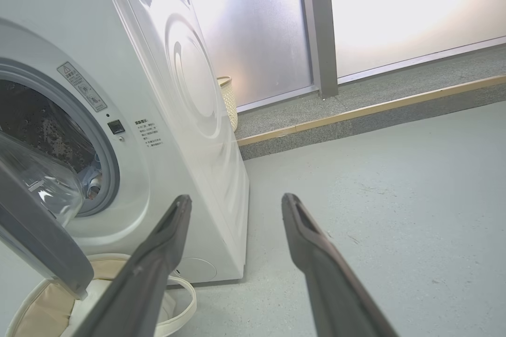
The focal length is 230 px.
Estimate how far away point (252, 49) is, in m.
1.088
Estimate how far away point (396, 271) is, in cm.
50.7
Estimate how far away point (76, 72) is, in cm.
32.3
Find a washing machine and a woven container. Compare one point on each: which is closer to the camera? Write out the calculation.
Washing machine: pixel (82, 75), depth ≈ 32.5 cm
Woven container: pixel (228, 89), depth ≈ 94.4 cm
Comparison: 32.5 < 94.4
Closer: washing machine
